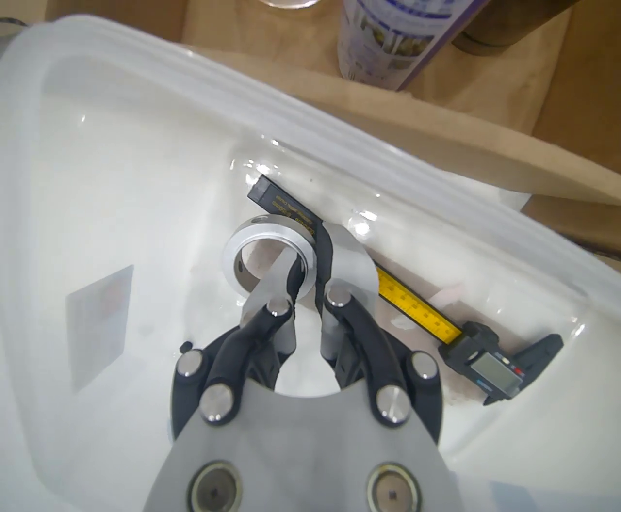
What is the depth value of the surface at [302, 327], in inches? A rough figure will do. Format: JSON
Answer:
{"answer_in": 7}
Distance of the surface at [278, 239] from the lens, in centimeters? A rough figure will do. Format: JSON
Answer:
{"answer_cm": 12}
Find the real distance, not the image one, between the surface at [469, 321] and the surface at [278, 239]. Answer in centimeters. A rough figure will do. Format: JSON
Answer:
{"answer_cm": 14}
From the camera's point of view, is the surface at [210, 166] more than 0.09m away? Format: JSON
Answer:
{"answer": true}
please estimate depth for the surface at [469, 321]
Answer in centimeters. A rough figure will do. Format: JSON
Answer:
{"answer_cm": 15}
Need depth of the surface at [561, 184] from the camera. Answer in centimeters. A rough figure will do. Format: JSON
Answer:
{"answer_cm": 7}
